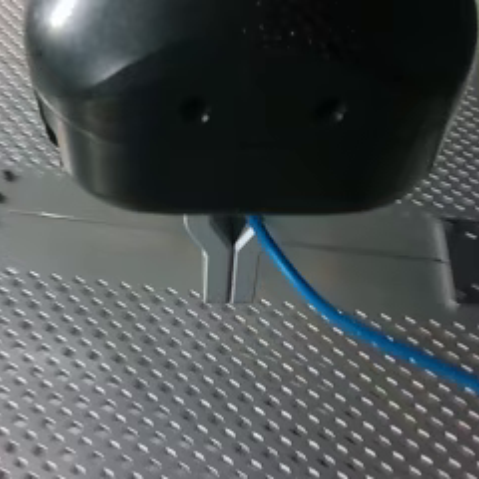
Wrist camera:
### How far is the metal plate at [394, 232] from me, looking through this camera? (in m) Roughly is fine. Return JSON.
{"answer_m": 0.57}

